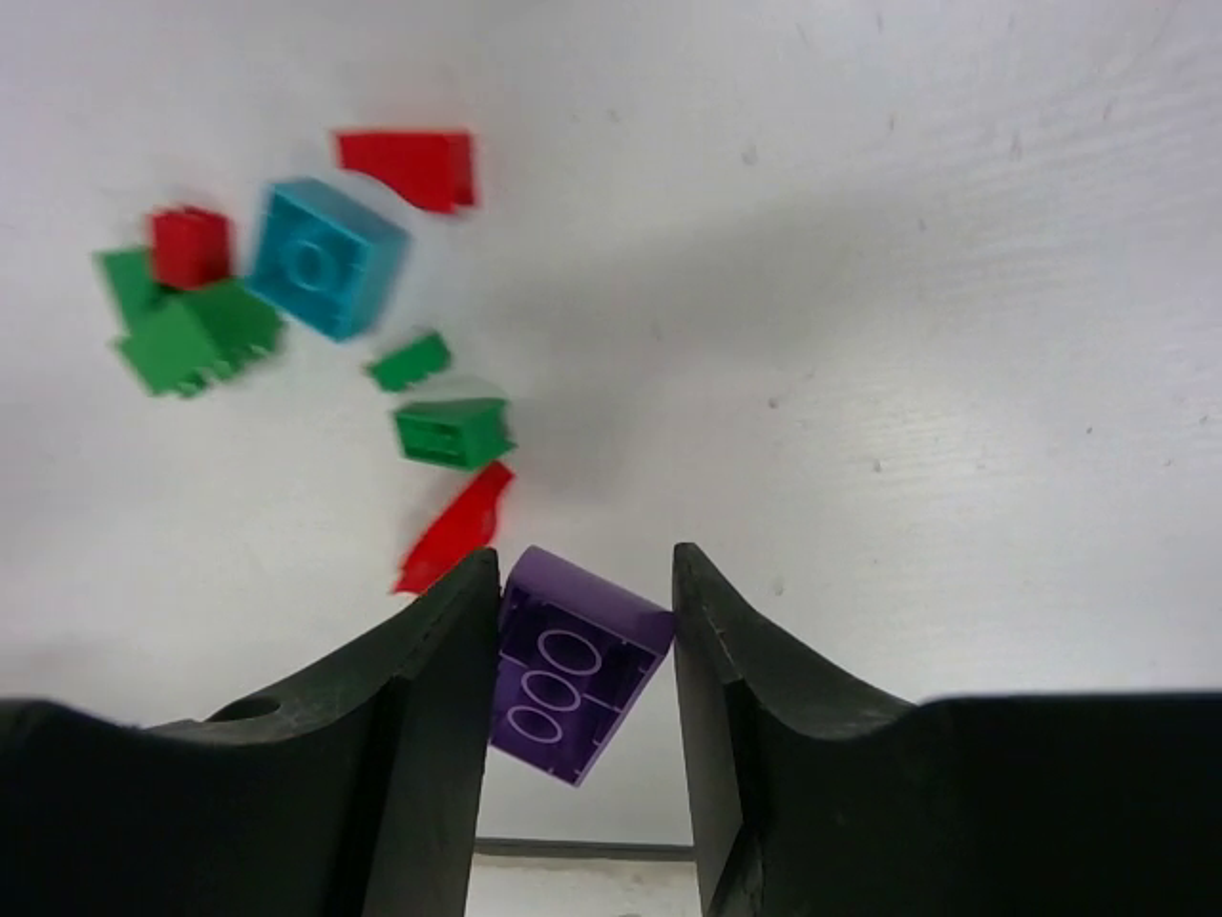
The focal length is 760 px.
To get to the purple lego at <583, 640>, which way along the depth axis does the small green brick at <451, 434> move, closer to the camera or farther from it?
Closer.
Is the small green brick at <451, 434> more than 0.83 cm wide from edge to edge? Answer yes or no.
Yes.
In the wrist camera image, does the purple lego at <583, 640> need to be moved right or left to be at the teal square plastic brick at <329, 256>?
Left.
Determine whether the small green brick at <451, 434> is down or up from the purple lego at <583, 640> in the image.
Up.
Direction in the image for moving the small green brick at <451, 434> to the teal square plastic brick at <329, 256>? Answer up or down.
Up.
